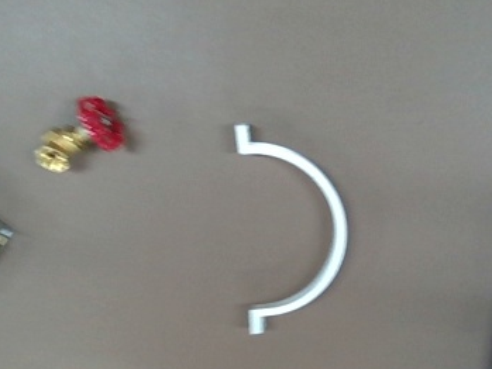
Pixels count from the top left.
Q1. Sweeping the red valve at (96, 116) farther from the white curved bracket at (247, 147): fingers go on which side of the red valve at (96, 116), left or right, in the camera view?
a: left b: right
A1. b

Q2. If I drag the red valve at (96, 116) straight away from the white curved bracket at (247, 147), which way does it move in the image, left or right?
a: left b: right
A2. a

